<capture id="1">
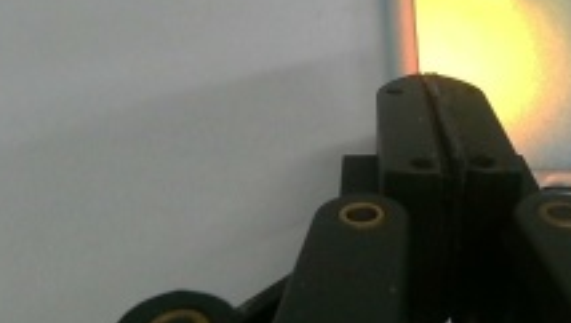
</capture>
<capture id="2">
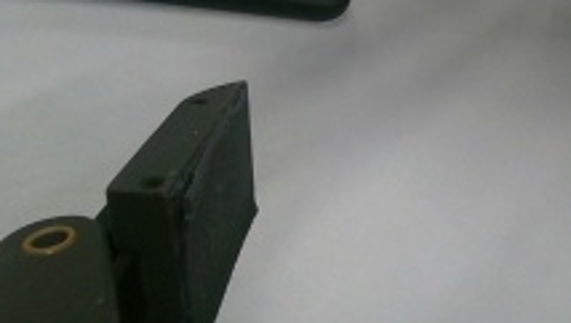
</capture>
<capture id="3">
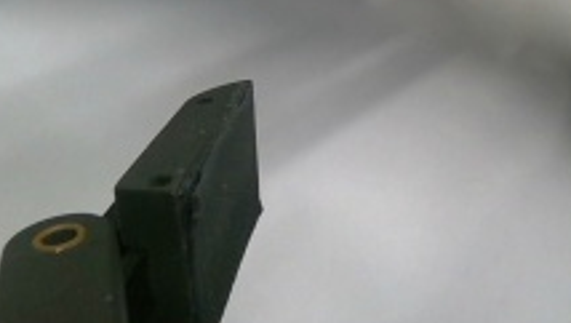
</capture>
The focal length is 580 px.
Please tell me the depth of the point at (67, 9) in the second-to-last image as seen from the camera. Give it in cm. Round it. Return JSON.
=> {"result_cm": 17}
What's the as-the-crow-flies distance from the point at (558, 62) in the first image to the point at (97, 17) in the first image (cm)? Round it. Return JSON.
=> {"result_cm": 10}
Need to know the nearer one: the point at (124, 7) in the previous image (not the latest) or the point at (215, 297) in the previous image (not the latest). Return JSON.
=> {"result": "point at (215, 297) in the previous image (not the latest)"}
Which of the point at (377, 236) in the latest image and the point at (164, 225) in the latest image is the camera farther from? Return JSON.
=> {"result": "point at (377, 236) in the latest image"}
